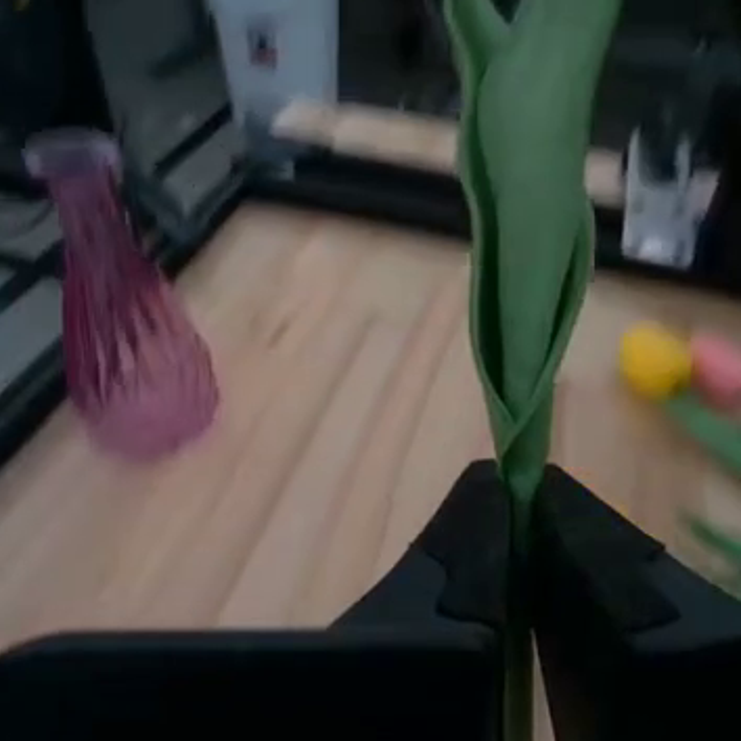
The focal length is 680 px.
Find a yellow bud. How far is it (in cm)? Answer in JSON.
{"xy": [654, 354], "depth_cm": 38.3}
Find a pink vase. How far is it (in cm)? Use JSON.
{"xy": [137, 354], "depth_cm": 29.0}
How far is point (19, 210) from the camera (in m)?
1.851
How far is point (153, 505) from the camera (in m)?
0.318
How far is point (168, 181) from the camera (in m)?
2.024
